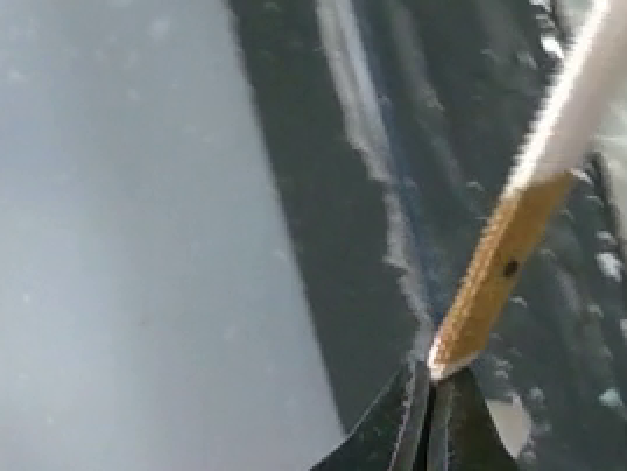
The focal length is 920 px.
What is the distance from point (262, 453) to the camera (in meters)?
0.329

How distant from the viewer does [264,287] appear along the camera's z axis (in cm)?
31.1

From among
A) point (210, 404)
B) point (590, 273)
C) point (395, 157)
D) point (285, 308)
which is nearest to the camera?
point (590, 273)

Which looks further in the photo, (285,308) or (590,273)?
(285,308)

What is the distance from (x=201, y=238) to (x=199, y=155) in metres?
0.030

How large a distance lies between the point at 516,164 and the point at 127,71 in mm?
191

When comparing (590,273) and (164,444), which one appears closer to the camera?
(590,273)

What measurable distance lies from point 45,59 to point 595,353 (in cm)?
29.8

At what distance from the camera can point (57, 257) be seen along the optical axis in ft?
1.476

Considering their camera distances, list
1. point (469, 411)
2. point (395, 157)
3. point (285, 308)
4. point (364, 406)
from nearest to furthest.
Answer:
point (469, 411)
point (395, 157)
point (364, 406)
point (285, 308)

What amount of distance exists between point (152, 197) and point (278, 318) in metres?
0.086

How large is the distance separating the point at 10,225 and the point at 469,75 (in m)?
0.326

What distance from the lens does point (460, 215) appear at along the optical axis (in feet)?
0.774

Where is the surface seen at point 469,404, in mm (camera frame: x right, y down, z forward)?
(21, 22, 119)

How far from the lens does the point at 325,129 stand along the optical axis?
0.892ft

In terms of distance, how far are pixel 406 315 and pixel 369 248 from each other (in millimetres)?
23

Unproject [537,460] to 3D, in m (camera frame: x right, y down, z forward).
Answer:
(0.057, 0.057, 0.226)

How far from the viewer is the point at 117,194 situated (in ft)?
1.273

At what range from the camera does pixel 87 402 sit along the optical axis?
0.450m

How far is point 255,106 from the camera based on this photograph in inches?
11.71

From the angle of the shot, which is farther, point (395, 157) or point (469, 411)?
point (395, 157)

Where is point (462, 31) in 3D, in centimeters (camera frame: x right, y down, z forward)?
(3.7, -5.1, 22.7)

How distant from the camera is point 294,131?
0.284 meters
